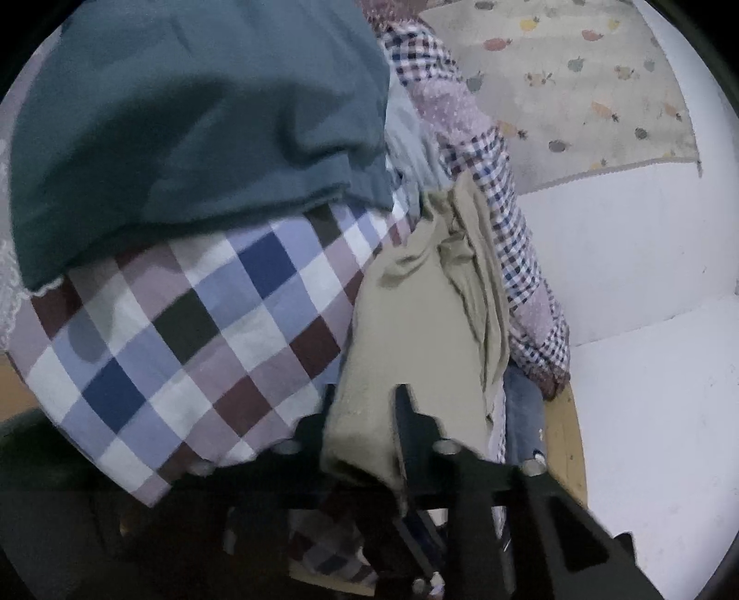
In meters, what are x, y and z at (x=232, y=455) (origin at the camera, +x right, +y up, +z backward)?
(-0.067, -0.069, -0.122)

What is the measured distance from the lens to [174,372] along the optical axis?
0.102 metres

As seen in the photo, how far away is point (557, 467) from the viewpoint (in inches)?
38.66

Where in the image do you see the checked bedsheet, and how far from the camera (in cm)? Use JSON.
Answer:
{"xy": [185, 323], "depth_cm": 10.5}

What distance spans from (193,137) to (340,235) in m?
0.108

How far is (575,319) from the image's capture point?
1438mm

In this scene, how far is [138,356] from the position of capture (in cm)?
8.9

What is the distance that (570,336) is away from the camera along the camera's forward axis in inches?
59.69

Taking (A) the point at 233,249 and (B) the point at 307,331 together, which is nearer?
(A) the point at 233,249

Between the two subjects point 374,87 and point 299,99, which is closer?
point 299,99

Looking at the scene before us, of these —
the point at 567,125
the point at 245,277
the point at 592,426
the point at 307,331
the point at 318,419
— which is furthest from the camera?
the point at 592,426

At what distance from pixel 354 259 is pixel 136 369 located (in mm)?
137

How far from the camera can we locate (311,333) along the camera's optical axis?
5.74 inches

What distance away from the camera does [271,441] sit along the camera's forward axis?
13.5 centimetres

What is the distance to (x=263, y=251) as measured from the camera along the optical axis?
0.125 meters

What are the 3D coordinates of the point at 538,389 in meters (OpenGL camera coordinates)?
(0.881, -0.354, -1.213)

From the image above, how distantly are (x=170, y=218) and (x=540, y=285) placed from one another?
124.6 centimetres

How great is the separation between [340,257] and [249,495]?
0.135 m
